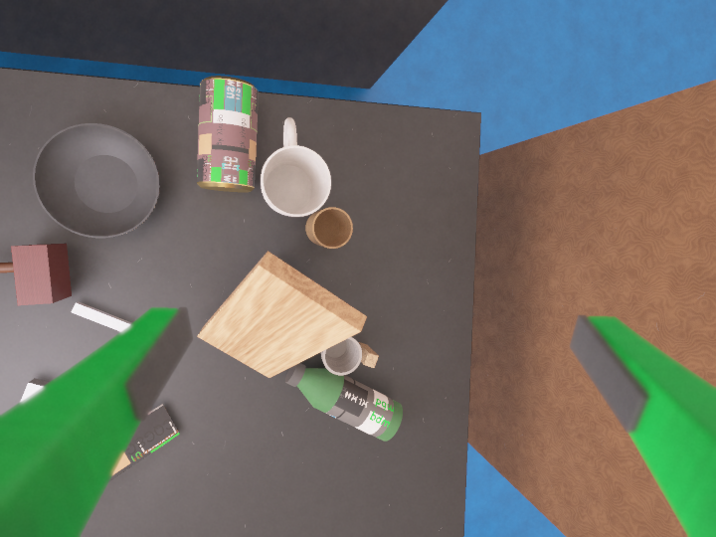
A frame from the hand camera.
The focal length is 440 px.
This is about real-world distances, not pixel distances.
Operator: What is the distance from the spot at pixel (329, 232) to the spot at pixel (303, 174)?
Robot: About 8.3 centimeters.
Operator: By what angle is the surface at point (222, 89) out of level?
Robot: About 12 deg.
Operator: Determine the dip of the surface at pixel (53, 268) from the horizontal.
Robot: About 88 deg.
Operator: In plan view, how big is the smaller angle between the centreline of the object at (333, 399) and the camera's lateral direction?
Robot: About 31 deg.
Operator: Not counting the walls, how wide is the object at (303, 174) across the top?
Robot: About 7.2 centimeters.
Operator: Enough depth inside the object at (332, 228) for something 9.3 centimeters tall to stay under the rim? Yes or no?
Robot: No.
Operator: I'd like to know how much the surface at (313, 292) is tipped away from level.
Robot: About 32 deg.
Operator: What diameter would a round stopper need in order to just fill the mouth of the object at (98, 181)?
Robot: About 12.3 centimeters.
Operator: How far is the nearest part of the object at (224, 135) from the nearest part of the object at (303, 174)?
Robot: About 0.8 centimeters.
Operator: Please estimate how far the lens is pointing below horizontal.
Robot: About 75 deg.
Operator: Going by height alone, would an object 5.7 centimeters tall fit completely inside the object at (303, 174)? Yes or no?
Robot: Yes.
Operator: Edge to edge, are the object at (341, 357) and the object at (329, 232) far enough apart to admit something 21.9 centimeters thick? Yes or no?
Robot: No.
